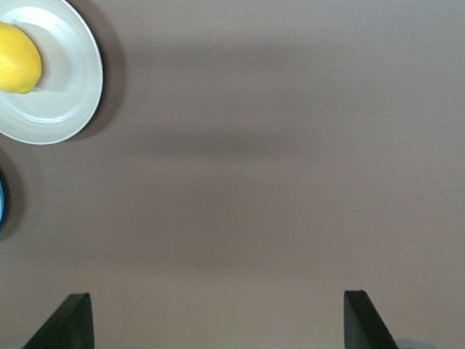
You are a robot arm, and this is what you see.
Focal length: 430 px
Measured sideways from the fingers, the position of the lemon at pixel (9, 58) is 256mm to the left.
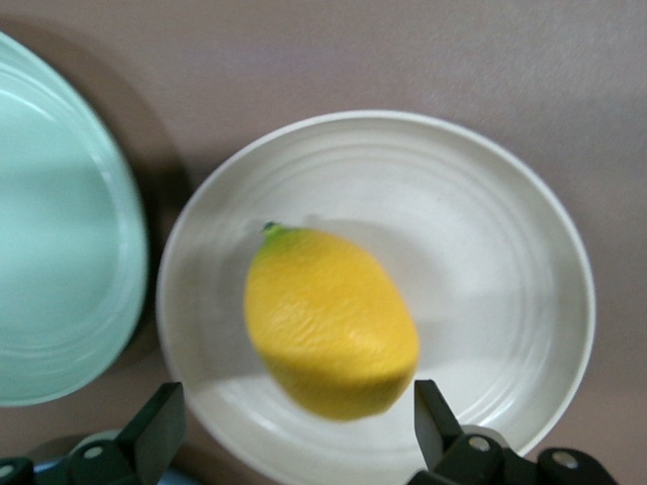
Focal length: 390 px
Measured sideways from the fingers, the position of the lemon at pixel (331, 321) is 13mm to the right.
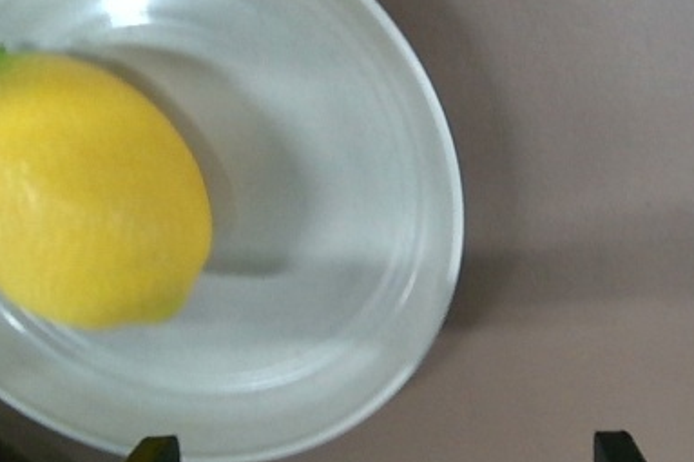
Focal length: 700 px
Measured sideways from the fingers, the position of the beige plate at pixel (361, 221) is 13mm to the left.
